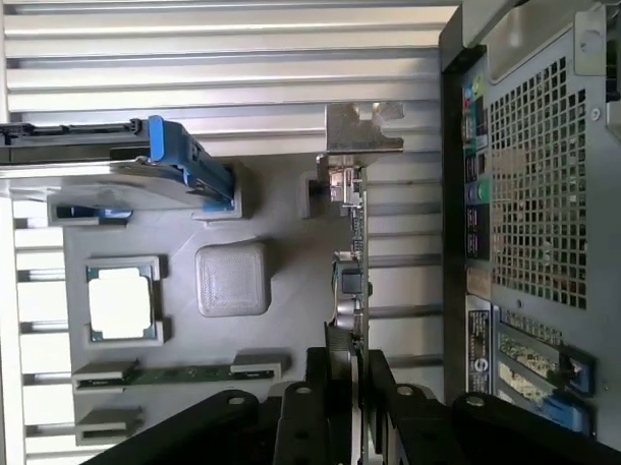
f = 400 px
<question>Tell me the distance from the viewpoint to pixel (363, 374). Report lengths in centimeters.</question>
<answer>13.0 cm.</answer>
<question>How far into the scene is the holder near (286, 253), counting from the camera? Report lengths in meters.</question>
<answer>0.302 m.</answer>
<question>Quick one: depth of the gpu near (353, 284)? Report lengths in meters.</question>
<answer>0.142 m.</answer>
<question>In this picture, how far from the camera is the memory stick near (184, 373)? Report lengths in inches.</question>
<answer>11.4 in.</answer>
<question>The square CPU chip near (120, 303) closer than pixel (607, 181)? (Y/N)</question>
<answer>N.</answer>
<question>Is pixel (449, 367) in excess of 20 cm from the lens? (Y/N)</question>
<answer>Y.</answer>
